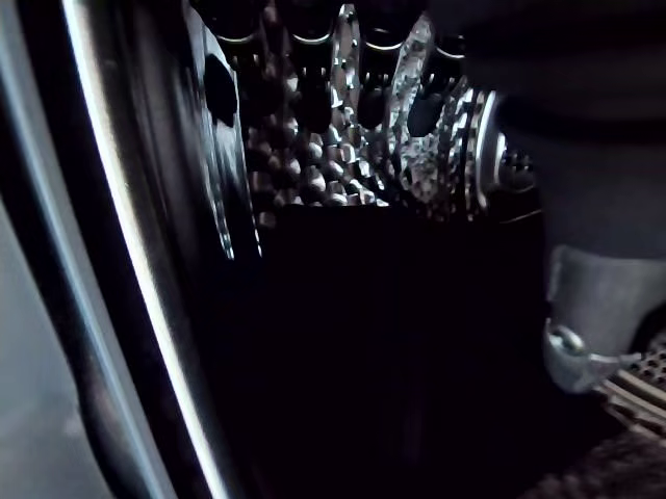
I'm trying to tell which is farther from the camera, pixel (618,350) or pixel (110,139).

pixel (618,350)

Camera distance of pixel (28,182)?

about 6.2 cm

Range to pixel (85,115)?

about 6.1 cm

